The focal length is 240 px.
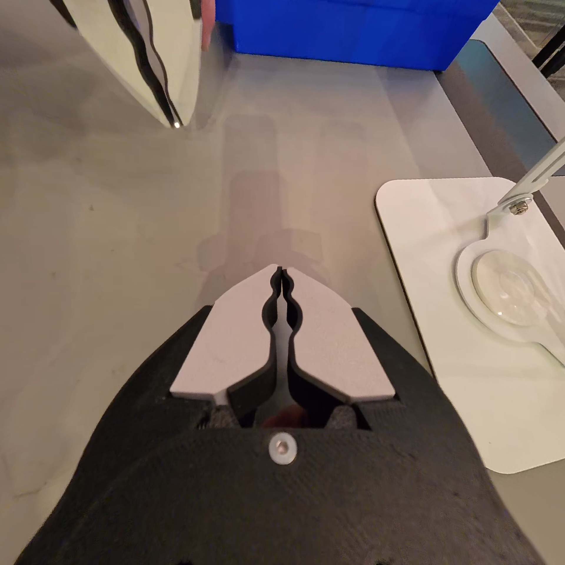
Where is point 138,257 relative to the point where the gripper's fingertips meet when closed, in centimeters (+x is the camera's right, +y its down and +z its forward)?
(-10.1, -1.0, 2.1)

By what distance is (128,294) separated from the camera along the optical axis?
0.512 feet

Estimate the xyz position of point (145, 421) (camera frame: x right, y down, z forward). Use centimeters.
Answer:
(-3.4, 3.4, 5.8)

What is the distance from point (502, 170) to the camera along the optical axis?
0.826 feet

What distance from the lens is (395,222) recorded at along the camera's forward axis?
0.203 m

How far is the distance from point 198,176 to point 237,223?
0.055 m

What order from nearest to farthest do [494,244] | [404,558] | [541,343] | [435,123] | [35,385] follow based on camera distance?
[404,558] < [35,385] < [541,343] < [494,244] < [435,123]

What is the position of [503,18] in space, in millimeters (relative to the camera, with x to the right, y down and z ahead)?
(2031, -2432, 2183)

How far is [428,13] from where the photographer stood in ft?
0.799

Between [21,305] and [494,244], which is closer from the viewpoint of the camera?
[21,305]

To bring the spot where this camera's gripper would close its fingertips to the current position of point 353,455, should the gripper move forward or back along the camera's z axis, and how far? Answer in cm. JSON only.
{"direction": "back", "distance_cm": 9.6}

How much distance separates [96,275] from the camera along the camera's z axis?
6.20 inches

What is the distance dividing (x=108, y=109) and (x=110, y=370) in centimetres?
22.2

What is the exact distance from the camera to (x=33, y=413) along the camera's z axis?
0.127m

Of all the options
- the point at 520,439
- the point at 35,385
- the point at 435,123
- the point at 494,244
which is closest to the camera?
the point at 35,385

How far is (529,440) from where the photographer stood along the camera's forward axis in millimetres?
153

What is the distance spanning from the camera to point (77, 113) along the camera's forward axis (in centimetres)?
20.3

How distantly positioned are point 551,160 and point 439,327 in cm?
13.5

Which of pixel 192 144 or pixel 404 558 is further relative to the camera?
pixel 192 144

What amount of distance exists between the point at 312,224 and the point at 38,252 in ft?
0.632

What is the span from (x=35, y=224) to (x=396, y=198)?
280 mm

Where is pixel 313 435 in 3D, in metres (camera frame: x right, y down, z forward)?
(0.007, 0.034, 0.052)

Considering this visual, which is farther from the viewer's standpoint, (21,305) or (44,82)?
(44,82)

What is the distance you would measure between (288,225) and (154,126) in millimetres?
151

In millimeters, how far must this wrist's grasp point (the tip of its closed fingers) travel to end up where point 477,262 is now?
163

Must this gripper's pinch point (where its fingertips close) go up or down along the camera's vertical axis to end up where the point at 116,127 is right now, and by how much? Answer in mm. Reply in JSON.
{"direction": "up", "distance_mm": 125}

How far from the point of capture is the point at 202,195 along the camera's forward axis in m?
0.191
